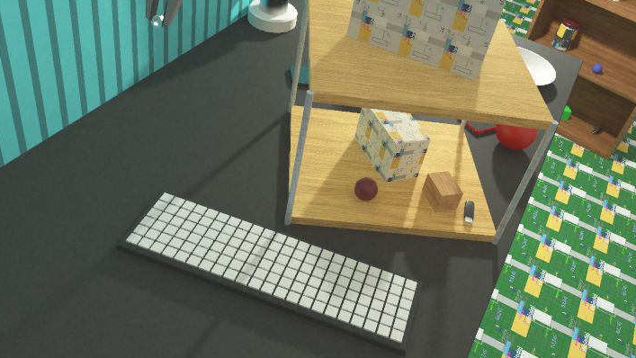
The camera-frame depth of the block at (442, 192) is 1023 millimetres.
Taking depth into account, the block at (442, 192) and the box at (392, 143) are 115 millimetres apart.
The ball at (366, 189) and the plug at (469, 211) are 186 millimetres apart.
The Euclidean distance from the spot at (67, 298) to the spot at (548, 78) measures 1144 millimetres.
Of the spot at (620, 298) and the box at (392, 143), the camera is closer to the box at (392, 143).
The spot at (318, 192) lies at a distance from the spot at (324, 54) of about 245 millimetres.
